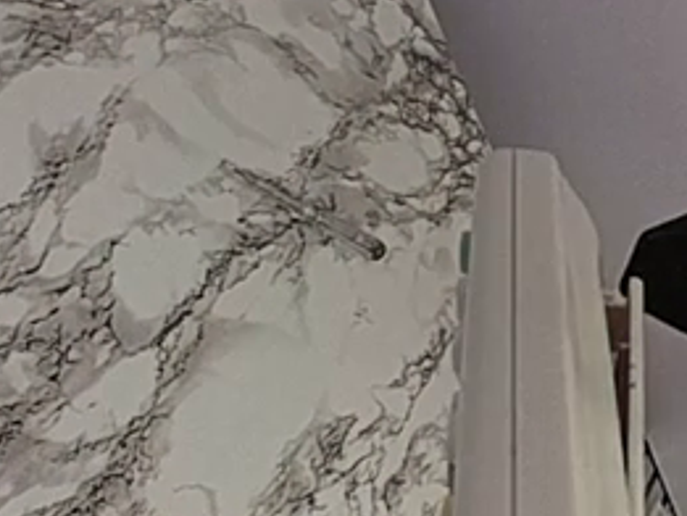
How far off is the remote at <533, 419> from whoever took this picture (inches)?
Approximately 3.8 in.
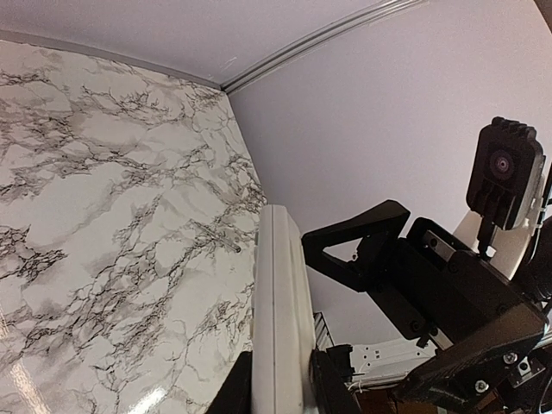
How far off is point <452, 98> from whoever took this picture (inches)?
Approximately 23.5 in.
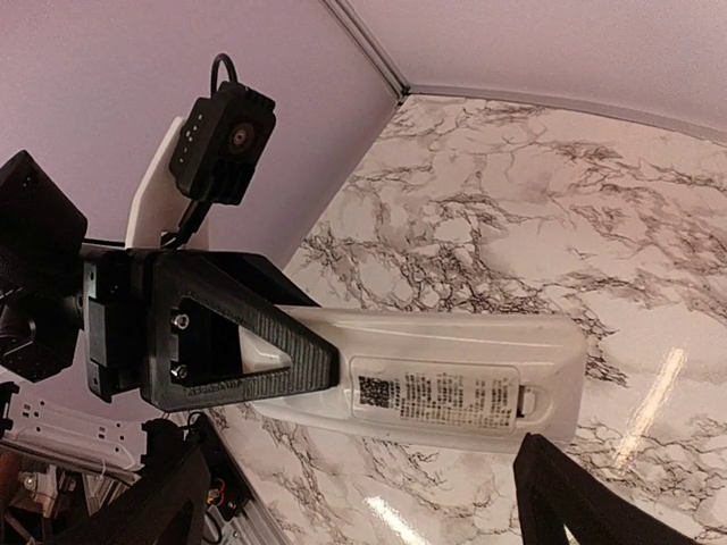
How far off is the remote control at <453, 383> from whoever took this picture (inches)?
Approximately 4.5 in.
